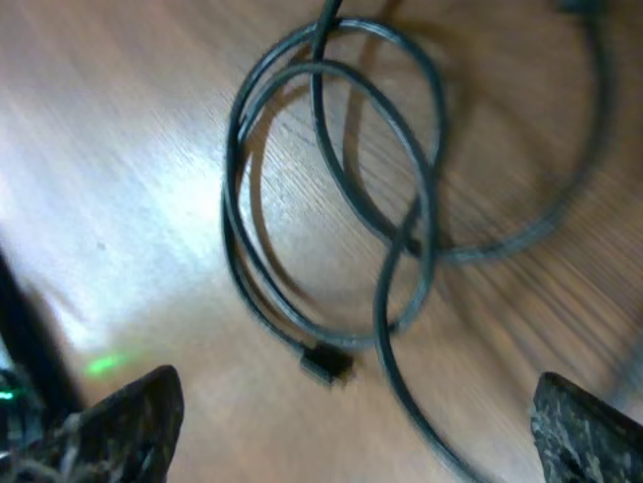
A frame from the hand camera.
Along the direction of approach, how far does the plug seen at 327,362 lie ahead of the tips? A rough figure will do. around 4 in
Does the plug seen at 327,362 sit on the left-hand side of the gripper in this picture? yes
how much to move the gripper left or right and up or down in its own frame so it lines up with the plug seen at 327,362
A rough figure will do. left: 1 in / down: 3 in
